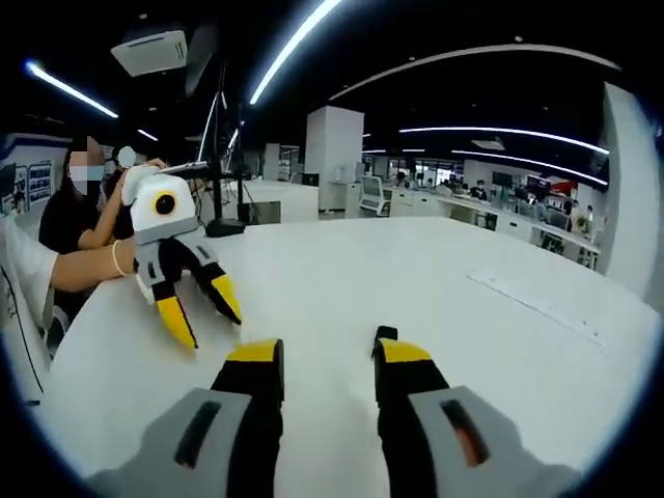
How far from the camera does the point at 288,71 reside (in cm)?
291.6

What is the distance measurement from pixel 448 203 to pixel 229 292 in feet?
9.016

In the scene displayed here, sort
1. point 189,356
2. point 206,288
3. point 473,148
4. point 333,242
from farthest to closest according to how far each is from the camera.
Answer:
point 473,148
point 333,242
point 206,288
point 189,356

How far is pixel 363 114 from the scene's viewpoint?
187.81 inches

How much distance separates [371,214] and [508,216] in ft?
6.838

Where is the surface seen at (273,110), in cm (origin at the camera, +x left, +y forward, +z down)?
(152.1, 474.9, -358.1)

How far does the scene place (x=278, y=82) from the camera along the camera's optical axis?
335.9 cm

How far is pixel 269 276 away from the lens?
29.6 centimetres

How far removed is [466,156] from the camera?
4.803m

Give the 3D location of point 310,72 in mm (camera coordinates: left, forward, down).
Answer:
(373, 2951, -3128)

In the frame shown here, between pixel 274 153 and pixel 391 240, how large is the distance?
5.480 m

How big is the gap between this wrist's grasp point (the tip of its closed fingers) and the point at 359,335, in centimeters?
7.2

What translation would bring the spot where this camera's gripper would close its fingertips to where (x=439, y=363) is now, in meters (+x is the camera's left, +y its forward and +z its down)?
(-0.081, 0.025, 0.045)

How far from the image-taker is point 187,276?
0.271 meters

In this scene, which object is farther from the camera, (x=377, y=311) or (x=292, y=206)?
(x=292, y=206)

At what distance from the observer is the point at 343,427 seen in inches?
4.01

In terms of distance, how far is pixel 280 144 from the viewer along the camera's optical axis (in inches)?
202.43

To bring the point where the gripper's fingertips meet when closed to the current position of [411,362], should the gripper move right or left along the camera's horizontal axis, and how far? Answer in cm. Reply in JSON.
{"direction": "right", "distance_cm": 2.4}

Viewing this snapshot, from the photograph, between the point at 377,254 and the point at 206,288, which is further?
the point at 377,254

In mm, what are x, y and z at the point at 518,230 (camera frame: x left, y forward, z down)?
(-1784, 1519, -161)

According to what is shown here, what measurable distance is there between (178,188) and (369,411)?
26.0cm

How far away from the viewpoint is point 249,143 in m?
4.823

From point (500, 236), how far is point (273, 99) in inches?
209.01

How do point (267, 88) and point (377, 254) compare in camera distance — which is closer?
point (377, 254)

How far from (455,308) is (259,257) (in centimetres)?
30.9

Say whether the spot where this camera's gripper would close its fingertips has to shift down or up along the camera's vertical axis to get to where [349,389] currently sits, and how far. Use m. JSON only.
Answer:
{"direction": "down", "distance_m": 0.047}

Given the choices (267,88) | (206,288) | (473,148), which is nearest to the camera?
(206,288)
